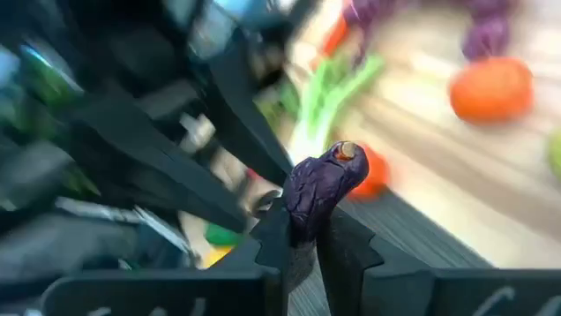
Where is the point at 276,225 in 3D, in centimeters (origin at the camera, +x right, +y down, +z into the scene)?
(-0.1, 1.9, 7.9)

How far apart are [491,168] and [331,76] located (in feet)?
1.00

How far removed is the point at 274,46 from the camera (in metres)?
0.19

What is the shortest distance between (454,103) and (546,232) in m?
0.15

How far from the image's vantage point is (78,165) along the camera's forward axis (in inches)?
4.41

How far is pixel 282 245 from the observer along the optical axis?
0.07m

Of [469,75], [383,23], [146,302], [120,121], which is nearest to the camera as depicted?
[146,302]

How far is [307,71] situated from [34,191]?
0.55 meters

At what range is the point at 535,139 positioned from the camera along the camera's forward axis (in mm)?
307

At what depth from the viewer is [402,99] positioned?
16.98 inches

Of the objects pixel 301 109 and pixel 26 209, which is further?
pixel 301 109

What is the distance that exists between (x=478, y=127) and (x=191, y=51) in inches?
13.83

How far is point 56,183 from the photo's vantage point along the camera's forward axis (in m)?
0.13

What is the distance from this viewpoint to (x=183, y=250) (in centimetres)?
69.3

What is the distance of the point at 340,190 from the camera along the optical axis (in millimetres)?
88

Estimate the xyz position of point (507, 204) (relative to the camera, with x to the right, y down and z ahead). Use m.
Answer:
(0.242, 0.049, 0.304)

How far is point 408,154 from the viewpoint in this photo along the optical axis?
395mm

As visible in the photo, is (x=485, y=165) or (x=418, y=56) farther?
(x=418, y=56)

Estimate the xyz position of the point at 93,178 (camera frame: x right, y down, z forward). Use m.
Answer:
(-0.078, 0.009, 0.117)

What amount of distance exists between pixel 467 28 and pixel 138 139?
1.516ft

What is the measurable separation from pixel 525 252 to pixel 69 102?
0.39m

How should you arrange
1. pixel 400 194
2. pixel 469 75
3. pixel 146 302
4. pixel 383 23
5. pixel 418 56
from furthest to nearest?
pixel 383 23
pixel 418 56
pixel 400 194
pixel 469 75
pixel 146 302
